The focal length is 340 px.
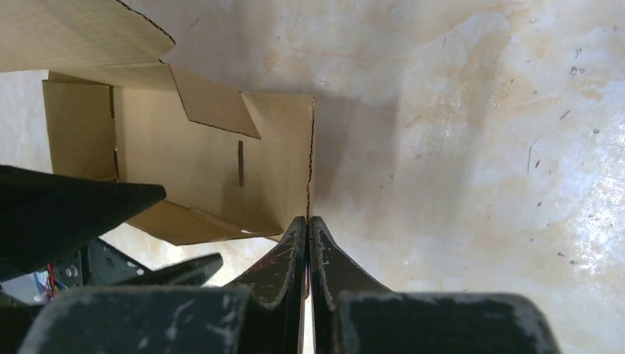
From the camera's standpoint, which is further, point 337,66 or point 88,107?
point 88,107

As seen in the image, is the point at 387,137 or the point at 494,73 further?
the point at 387,137

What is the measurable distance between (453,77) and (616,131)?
68 mm

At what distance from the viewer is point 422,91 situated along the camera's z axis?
168mm

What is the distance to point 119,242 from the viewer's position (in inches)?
13.95

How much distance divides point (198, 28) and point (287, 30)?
78 mm

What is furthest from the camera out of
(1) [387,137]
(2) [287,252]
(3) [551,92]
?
(1) [387,137]

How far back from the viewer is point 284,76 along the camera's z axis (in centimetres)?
20.9

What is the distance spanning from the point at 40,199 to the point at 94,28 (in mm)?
80

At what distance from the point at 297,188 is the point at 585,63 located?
0.495ft

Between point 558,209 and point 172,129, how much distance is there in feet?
0.831

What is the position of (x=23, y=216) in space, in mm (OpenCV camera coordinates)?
(-125, 17, 146)

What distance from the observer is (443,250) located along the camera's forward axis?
0.178 meters

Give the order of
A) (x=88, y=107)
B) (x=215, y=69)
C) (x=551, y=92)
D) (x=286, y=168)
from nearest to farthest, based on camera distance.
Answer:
(x=551, y=92), (x=286, y=168), (x=215, y=69), (x=88, y=107)

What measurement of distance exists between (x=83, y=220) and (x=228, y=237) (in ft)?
0.268

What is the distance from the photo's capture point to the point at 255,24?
0.213 m

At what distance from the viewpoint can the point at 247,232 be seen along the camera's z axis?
235 mm

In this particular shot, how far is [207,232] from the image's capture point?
0.743 ft

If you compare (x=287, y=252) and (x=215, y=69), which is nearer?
(x=287, y=252)

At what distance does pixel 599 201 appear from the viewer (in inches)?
5.47

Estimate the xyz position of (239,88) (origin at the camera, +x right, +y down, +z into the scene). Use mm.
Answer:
(-50, -61, 230)

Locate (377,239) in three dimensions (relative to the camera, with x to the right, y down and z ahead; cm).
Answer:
(3.9, 3.7, 19.7)

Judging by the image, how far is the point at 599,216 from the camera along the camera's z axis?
5.51 inches
